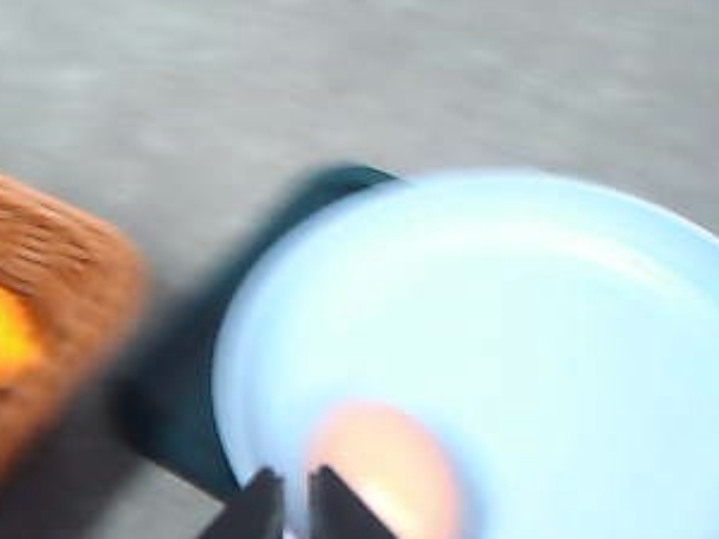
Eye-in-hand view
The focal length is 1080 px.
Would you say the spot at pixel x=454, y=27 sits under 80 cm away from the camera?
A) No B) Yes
B
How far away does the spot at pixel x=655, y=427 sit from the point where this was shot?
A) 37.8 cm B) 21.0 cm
A
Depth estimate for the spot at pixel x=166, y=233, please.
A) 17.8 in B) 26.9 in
A
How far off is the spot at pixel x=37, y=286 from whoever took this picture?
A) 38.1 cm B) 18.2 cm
A
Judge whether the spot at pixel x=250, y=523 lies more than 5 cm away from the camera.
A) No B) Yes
B
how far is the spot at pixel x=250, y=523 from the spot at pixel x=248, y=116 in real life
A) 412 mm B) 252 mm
A
